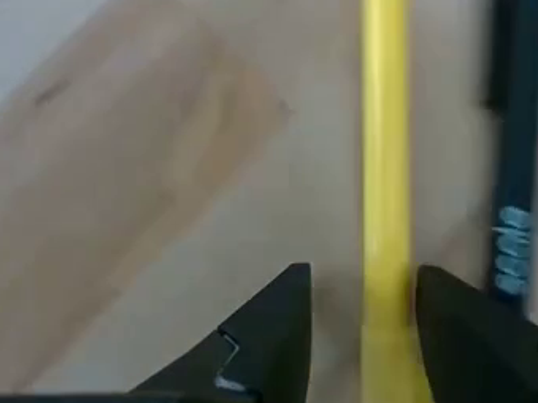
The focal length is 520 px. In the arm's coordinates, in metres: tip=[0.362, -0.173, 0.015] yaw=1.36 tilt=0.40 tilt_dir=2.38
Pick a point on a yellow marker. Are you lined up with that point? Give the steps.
Yellow marker: pixel (386, 145)
Spot straight below the gripper: (366, 287)
Error right in the picture ≈ 0.002 m
Error up in the picture ≈ 0.029 m
Picture right, in the arm's axes = (cos(yaw), sin(yaw)) = (cos(1.36), sin(1.36)) = (0.209, 0.978)
Picture up, in the arm's axes = (-sin(yaw), cos(yaw)) = (-0.978, 0.209)
Move = error right * picture right + error up * picture up = 0.002 * (0.209, 0.978) + 0.029 * (-0.978, 0.209) = (-0.028, 0.008) m
Goal = tip + move = (0.362, -0.173) + (-0.028, 0.008) = (0.334, -0.165) m
Length of the move = sqrt((-0.028)^2 + 0.008^2) = 0.029 m
Lined up (within 0.02 m)? 0.029 >= 0.02, so no
